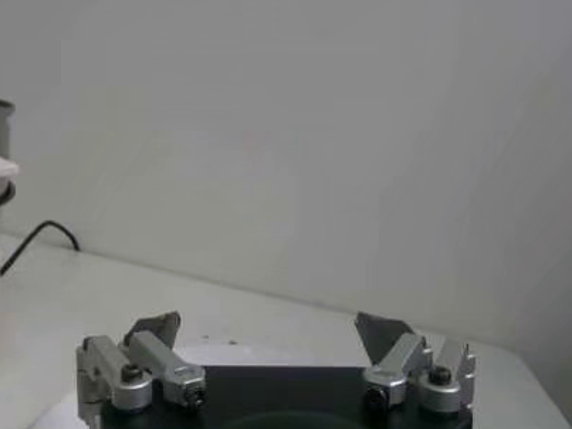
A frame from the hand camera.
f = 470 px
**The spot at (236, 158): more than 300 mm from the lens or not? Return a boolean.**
True

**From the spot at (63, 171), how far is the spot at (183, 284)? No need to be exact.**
Around 248 mm.

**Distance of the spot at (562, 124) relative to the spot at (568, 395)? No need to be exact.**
Around 341 mm.

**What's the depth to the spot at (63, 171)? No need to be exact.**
Approximately 657 mm.

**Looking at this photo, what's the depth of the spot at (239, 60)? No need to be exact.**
Around 586 mm.

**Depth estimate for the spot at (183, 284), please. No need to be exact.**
Approximately 629 mm.

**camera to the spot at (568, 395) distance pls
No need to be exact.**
Around 616 mm.

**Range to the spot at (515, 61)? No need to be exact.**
539 mm or so.

